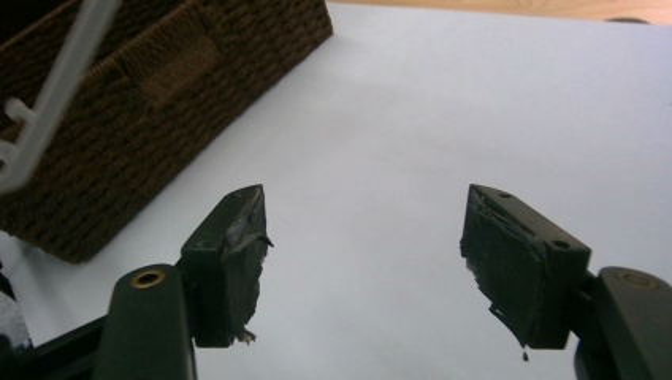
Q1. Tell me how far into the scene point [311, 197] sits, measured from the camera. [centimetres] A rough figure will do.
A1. 28cm

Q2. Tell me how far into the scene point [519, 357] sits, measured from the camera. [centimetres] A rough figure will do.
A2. 18cm

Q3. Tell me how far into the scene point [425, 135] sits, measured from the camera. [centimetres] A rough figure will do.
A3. 28cm

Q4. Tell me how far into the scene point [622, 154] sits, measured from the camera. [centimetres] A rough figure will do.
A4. 23cm

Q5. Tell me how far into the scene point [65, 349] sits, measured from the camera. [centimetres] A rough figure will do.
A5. 6cm

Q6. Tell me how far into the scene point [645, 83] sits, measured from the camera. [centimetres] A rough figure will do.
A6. 25cm

